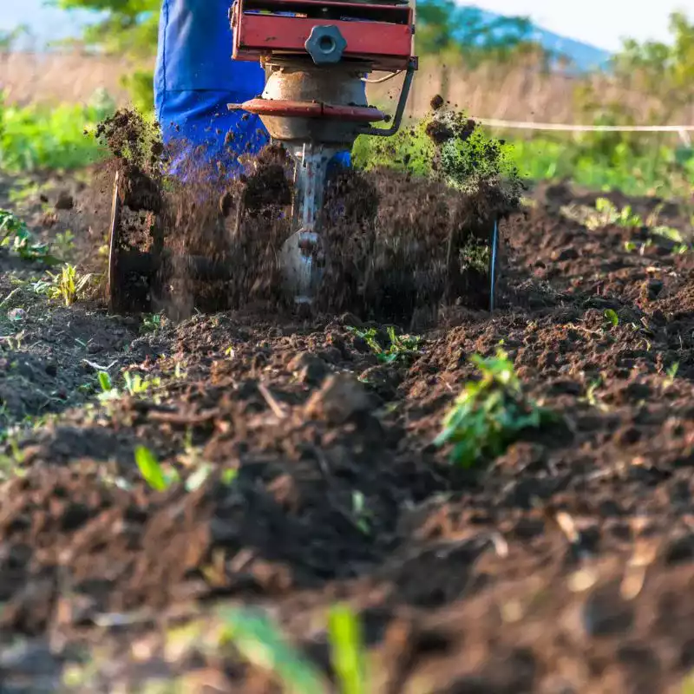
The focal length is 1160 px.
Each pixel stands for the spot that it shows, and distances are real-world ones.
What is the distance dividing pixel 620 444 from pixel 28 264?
165 inches

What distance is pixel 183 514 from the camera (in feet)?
6.94

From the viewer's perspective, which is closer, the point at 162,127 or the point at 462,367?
the point at 462,367

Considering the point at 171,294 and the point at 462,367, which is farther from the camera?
the point at 171,294

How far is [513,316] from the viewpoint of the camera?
437 cm

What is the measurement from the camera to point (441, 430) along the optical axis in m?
2.88

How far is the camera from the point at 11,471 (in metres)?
2.66

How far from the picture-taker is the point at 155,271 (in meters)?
4.65

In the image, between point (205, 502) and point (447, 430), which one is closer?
point (205, 502)

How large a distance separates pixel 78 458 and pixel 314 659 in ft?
4.08

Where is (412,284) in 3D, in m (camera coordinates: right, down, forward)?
(0.26, -0.25, 4.63)

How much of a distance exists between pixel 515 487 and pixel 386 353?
1553 mm

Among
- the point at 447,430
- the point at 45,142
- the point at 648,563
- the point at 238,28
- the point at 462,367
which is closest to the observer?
the point at 648,563

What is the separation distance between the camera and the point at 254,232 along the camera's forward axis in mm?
4531

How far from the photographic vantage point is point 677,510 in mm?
2232

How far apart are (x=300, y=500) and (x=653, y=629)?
84 cm

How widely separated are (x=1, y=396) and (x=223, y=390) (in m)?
0.71

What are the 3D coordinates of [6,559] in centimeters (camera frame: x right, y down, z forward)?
(-64, 40, 216)

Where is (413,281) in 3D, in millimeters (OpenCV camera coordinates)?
(265, -262, 4633)

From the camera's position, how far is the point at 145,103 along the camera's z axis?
11766 mm

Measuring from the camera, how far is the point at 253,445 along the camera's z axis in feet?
8.66

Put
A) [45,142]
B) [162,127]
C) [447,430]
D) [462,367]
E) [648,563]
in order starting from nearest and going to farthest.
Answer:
[648,563], [447,430], [462,367], [162,127], [45,142]

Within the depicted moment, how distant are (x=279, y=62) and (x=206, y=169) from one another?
0.59 m
